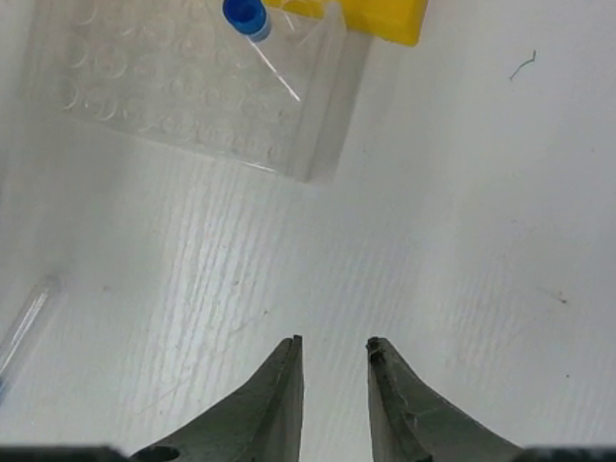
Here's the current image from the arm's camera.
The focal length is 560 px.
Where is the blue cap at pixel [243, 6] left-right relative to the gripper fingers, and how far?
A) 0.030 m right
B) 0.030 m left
B

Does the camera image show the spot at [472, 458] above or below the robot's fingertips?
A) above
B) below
B

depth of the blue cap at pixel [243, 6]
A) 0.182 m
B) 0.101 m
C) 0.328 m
A

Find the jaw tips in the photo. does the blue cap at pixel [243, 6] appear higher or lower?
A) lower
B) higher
B

